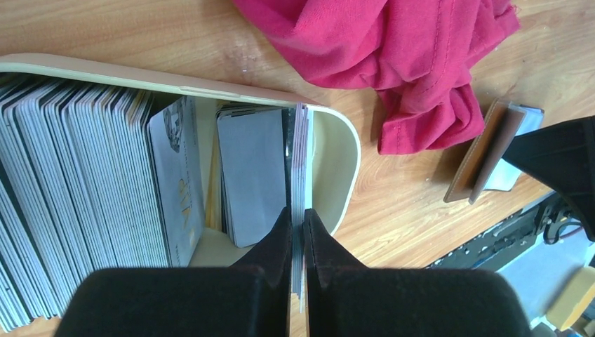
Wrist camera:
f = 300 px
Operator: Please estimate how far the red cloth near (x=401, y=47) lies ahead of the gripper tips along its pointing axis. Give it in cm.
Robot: Roughly 5.3 cm ahead of the tips.
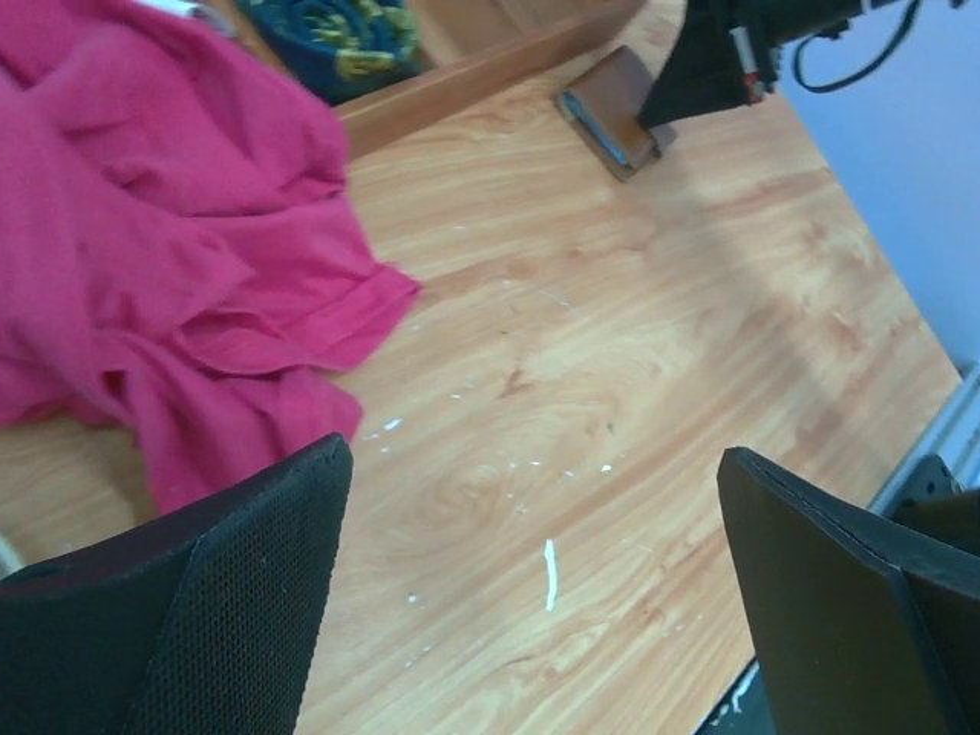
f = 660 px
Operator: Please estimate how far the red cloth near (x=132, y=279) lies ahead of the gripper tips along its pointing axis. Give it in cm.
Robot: Roughly 8.5 cm ahead of the tips.
